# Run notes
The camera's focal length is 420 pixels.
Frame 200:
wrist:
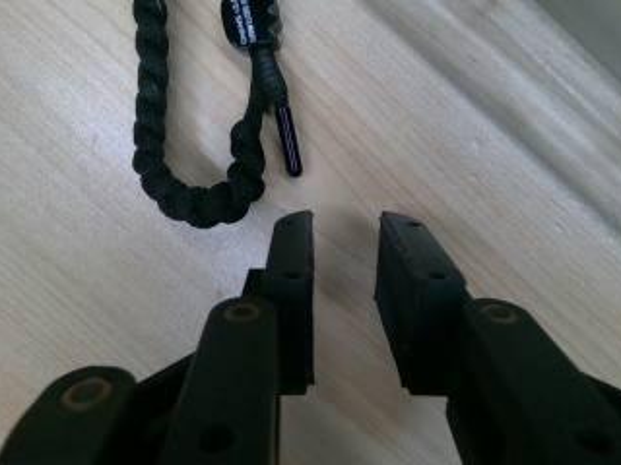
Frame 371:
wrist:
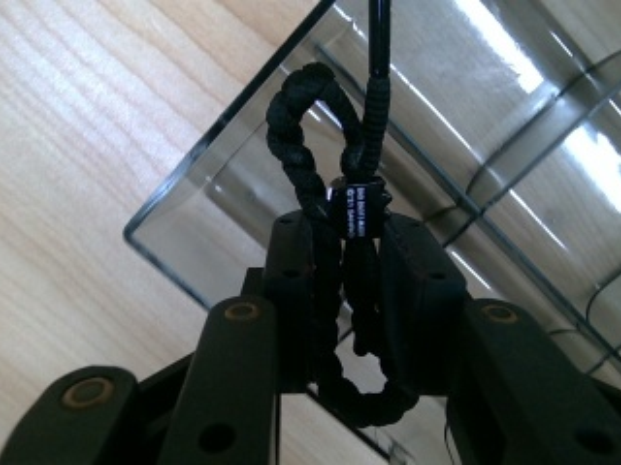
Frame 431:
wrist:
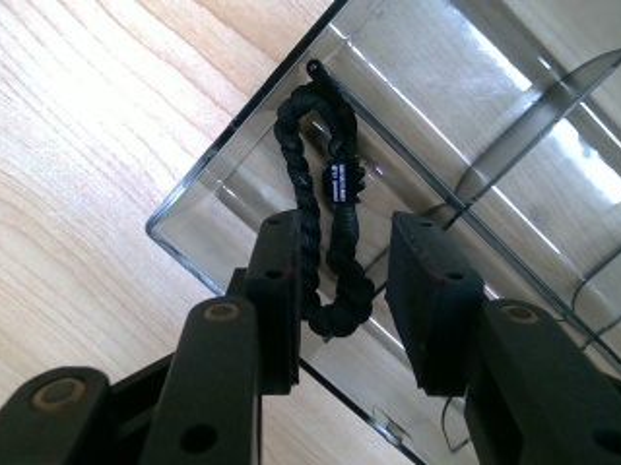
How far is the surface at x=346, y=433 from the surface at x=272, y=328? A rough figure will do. 0.12 metres
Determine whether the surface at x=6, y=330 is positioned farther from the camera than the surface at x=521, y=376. yes
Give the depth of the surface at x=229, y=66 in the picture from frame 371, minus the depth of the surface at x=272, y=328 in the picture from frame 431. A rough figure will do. 0.05 metres
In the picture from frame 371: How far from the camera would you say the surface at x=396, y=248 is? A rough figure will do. 0.08 metres
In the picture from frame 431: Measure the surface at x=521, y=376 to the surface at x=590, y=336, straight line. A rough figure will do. 0.13 metres
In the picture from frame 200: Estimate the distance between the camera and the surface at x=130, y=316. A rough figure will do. 0.13 metres
